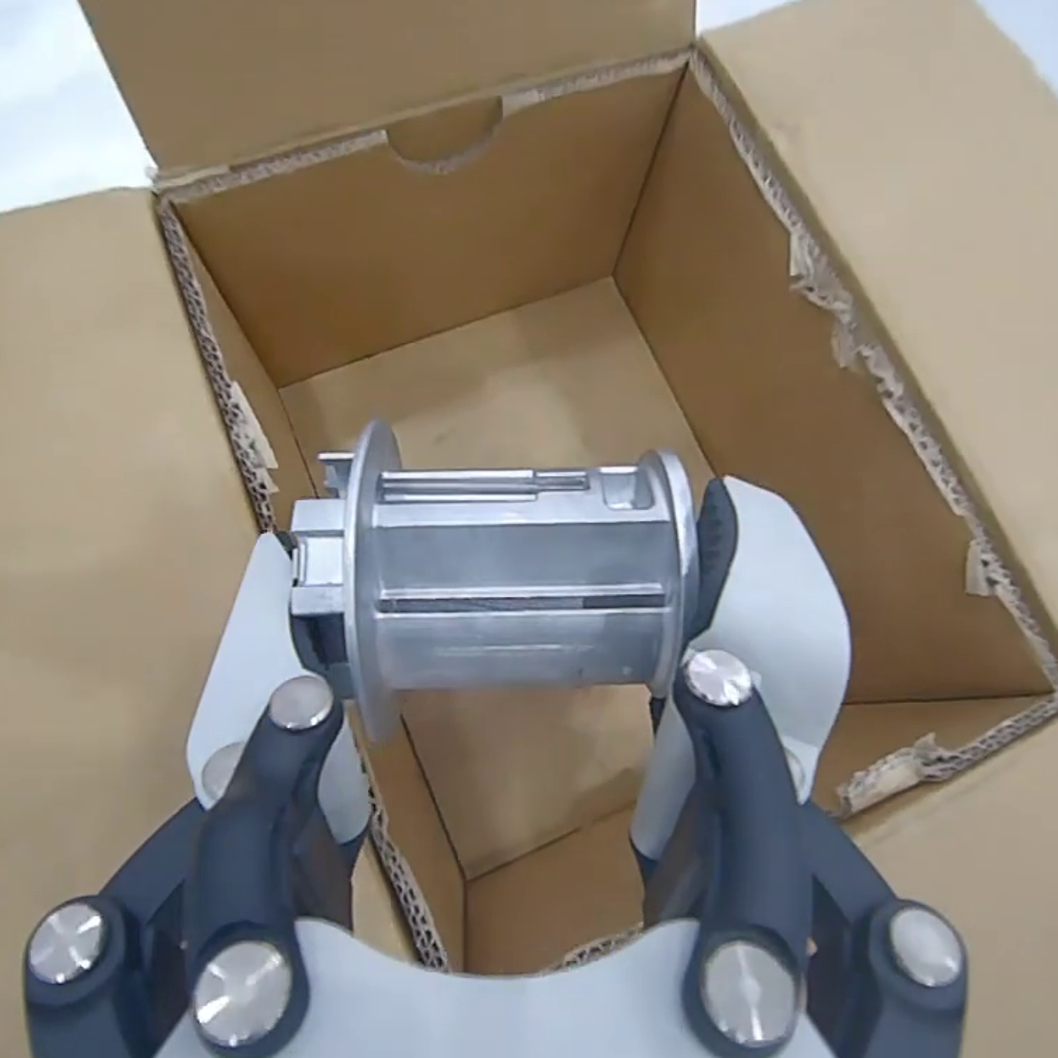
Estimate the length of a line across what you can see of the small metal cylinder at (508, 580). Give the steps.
True span ≈ 6.1 cm
Edges: (294, 577), (696, 584)
Span in pixels = √((696 − 294)² + (584 − 577)²) = 402 px
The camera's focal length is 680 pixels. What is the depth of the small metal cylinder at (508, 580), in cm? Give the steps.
Distance from the camera = focal length × true span / span in pixels = 680 × 6.1 / 402 = 10.3 cm
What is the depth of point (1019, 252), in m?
0.261
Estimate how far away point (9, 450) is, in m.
0.206
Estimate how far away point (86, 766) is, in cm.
18.3
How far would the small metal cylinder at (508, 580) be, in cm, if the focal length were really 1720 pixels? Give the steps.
Distance from the camera = focal length × true span / span in pixels = 1720 × 6.1 / 402 = 26.1 cm
